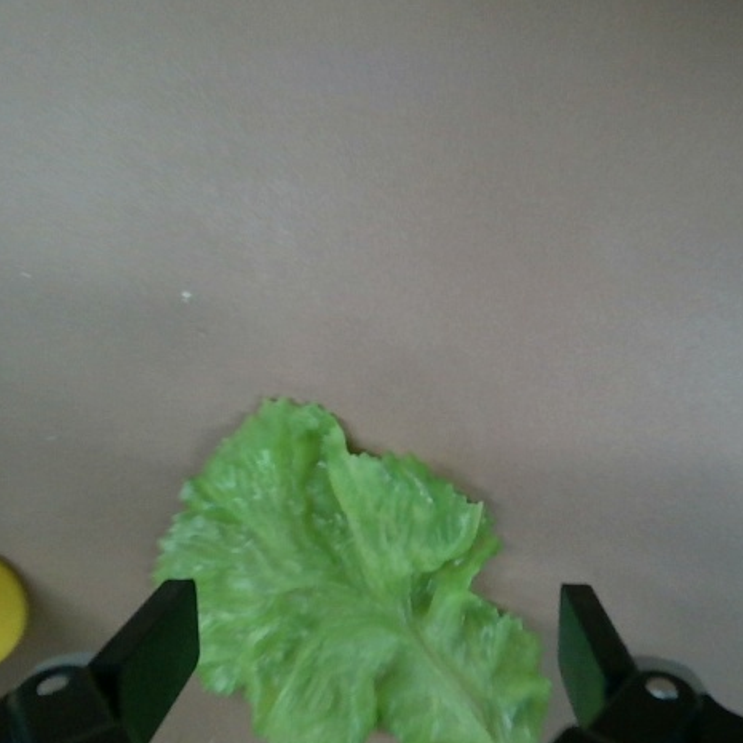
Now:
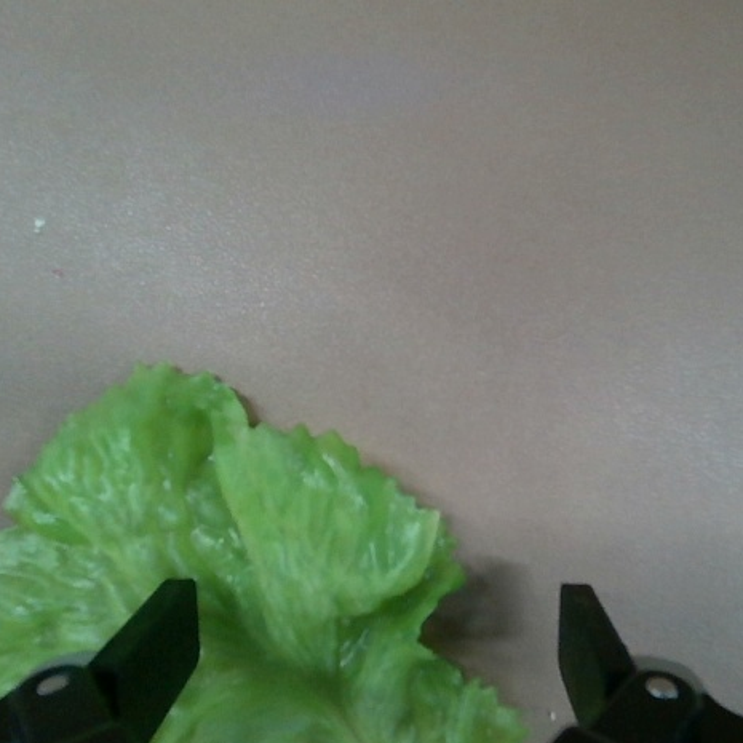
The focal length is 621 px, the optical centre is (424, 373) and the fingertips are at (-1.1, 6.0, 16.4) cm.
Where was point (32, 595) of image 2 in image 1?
[206, 557]
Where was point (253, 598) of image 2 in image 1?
[355, 560]
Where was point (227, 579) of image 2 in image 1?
[336, 547]
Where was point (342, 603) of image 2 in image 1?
[416, 565]
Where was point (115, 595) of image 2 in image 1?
[262, 558]
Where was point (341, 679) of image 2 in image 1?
[415, 612]
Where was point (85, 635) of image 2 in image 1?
[244, 583]
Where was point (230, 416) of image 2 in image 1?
[337, 440]
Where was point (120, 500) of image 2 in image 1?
[266, 499]
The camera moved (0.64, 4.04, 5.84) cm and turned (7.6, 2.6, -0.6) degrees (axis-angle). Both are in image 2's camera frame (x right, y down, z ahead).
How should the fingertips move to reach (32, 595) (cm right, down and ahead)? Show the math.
In image 1: (206, 557)
Lens distortion: small
Corrected for the turn = (206, 557) rotated by (-7.6, -2.6, 0.6) degrees = (159, 652)
Shift in x = 159 - 32 = 127 px
Pixels from centre = 159 - 424 = -265 px
Depth = (focal length · move right - pixels from centre · move ahead) / shift = (621 · 0.64 - (-265) · 5.84) / 127 = (397.44 - (-1547.6)) / 127 = 1945.04 / 127 = 15.3 cm
Right of the camera = (x - centre x) · depth / focal length = (32 - 424) · 15.3 / 621 = -9.7 cm
Down from the camera = (y - centre y) · depth / focal length = (595 - 373) · 15.3 / 621 = 5.5 cm
From the fingertips = (right, down, depth) - fingertips = (-9.7, 5.5, 15.3) - (-1.1, 6.0, 16.4) = (-8.6, -0.5, -1.1) cm
Would the fingertips close on that exact spot? no
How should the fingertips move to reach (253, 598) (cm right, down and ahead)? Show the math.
In image 1: (355, 560)
Lens distortion: small
Corrected for the turn = (355, 560) rotated by (-7.6, -2.6, 0.6) degrees = (319, 655)
Shift in x = 319 - 253 = 66 px
Pixels from centre = 319 - 424 = -105 px
Depth = (focal length · move right - pixels from centre · move ahead) / shift = (621 · 0.64 - (-105) · 5.84) / 66 = (397.44 - (-613.2)) / 66 = 1010.64 / 66 = 15.3 cm
Right of the camera = (x - centre x) · depth / focal length = (253 - 424) · 15.3 / 621 = -4.2 cm
Down from the camera = (y - centre y) · depth / focal length = (598 - 373) · 15.3 / 621 = 5.5 cm
From the fingertips = (right, down, depth) - fingertips = (-4.2, 5.5, 15.3) - (-1.1, 6.0, 16.4) = (-3.1, -0.5, -1.1) cm
Would the fingertips close on that exact spot? maybe
